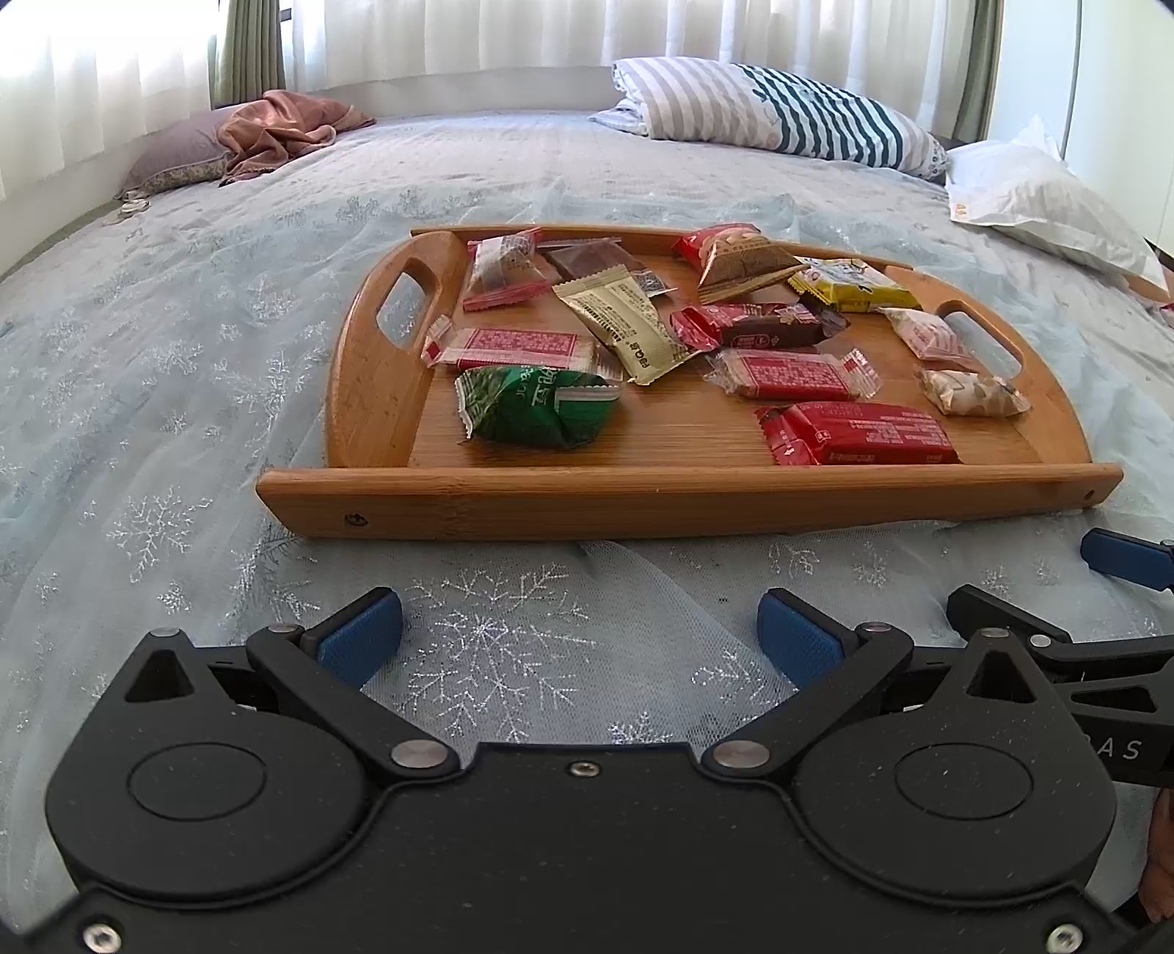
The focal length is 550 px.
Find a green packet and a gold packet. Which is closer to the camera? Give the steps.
Green packet: at (533, 408), depth ≈ 18.0 cm
Gold packet: at (624, 323), depth ≈ 23.8 cm
Comparison: 18.0 < 23.8
Closer to the camera: green packet
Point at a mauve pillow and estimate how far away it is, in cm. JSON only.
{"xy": [181, 152], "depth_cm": 77.9}
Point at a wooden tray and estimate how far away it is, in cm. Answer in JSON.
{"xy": [661, 492], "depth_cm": 15.7}
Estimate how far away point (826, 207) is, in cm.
60.9
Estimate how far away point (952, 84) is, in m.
1.22
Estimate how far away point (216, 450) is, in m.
0.19
